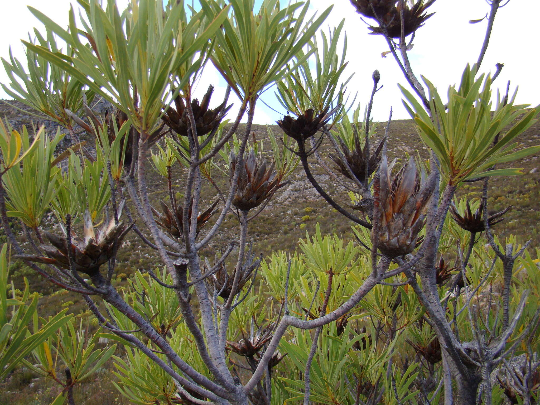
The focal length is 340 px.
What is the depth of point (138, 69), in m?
0.301
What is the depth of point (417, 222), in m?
0.348
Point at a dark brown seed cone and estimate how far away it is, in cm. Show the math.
Pixel: (82, 248)
Endpoints: (15, 256), (130, 228)
Size in the image = sqrt((130 - 15)^2 + (256 - 228)^2) = 118 px
Actual size ≈ 11.5 cm
Distance from the camera = focal length * actual size / size in the image = 340 * 11.5 / 118 = 33.1 cm
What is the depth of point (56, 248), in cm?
34.0
